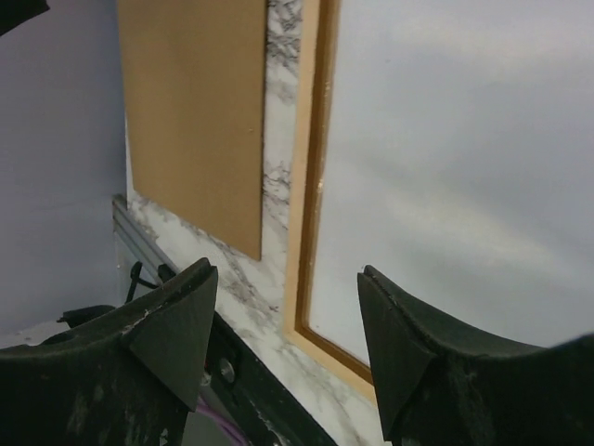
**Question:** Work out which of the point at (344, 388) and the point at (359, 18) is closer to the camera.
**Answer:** point at (359, 18)

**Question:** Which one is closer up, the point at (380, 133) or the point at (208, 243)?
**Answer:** point at (380, 133)

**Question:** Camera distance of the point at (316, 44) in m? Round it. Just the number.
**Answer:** 0.23

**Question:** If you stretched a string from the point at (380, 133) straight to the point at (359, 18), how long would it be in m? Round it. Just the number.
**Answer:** 0.07

